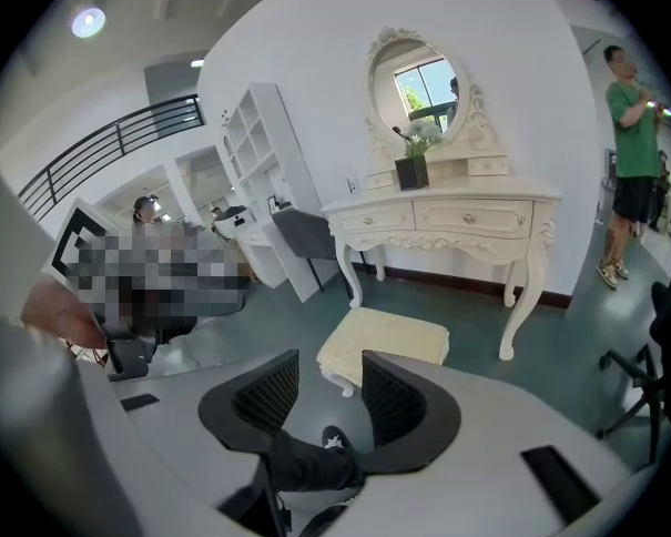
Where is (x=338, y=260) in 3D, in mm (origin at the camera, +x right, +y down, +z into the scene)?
(21, -52, 1046)

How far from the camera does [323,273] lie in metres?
1.630

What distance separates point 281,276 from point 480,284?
75.63 inches

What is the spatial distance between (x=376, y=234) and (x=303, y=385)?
35.86 inches

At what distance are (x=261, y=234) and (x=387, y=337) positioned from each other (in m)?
1.172

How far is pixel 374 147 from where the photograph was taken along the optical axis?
0.859 meters

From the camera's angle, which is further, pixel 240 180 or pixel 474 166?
pixel 240 180

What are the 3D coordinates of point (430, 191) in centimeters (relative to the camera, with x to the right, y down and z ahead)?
(32.3, -26.2, 49.7)

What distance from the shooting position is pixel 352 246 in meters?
0.895

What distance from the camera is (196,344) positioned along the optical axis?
1.504 meters

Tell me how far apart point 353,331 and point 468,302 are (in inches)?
33.84

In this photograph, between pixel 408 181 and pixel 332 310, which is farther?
pixel 332 310

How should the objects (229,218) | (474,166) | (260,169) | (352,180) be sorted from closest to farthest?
(474,166) → (352,180) → (260,169) → (229,218)

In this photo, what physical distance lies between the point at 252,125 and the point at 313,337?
6.071 ft

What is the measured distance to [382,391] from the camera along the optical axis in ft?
0.277

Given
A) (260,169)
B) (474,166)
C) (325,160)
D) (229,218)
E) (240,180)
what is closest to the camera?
(474,166)

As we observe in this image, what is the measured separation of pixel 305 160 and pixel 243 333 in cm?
167.6

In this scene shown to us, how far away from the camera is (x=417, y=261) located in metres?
1.157

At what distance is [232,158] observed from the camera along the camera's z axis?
1581mm

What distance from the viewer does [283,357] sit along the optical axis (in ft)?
0.309

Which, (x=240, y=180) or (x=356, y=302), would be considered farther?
(x=240, y=180)

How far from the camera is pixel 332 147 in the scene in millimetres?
1064

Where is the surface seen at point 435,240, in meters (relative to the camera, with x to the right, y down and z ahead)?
(0.380, -0.108, 0.583)
